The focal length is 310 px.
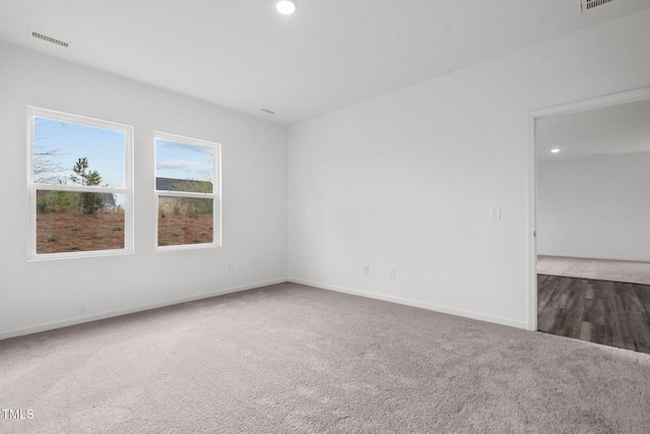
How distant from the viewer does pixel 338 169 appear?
4.82 meters

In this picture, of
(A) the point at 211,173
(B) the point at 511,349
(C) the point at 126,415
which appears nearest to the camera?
(C) the point at 126,415

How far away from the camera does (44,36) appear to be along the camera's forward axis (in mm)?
2787

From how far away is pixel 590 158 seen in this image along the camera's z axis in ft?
28.5

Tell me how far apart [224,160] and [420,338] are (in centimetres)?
359

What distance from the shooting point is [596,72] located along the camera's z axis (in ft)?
8.95

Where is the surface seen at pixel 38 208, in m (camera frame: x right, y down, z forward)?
(-2.91, -0.08, 3.12)

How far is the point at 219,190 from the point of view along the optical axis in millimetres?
4613

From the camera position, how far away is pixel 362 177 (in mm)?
4508

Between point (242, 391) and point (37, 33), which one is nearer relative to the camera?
point (242, 391)

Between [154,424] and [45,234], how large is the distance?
2.65m

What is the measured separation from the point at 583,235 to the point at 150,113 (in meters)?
10.9

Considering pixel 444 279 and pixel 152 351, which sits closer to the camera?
pixel 152 351

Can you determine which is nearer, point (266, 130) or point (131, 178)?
point (131, 178)

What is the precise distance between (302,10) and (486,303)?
3.36 meters

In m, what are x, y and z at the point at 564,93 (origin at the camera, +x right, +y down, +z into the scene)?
(2.24, -1.16, 2.88)

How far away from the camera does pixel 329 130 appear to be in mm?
4926

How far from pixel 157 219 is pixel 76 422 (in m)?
2.63

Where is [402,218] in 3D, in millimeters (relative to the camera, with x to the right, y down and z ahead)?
(1023, 13, 4055)

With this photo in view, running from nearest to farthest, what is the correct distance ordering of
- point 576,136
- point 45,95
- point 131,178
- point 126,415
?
point 126,415 < point 45,95 < point 131,178 < point 576,136

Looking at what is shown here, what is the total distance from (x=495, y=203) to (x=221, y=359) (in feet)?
10.0

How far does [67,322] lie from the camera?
323cm

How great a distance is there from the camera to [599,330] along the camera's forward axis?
9.96ft
